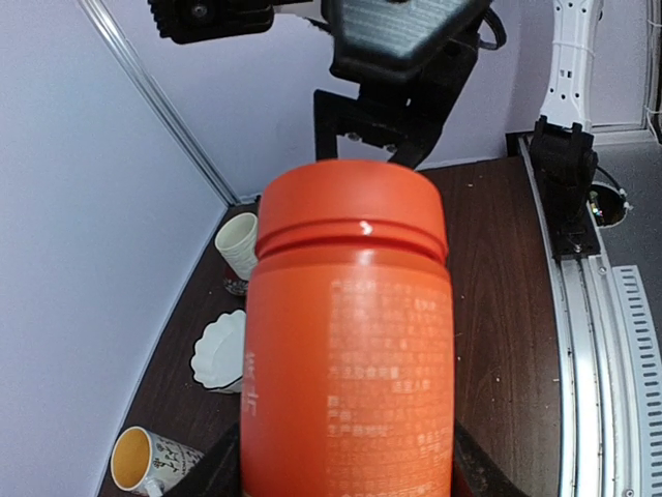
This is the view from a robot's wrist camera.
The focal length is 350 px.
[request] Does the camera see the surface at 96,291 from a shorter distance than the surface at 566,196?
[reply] No.
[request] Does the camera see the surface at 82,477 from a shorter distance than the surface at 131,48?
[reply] Yes.
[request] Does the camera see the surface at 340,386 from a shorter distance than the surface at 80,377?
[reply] Yes.
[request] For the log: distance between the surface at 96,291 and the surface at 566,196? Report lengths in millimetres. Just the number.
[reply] 809
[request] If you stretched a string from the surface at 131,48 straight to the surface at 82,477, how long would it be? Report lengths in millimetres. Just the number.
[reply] 911
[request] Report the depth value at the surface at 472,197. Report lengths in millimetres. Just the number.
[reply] 550
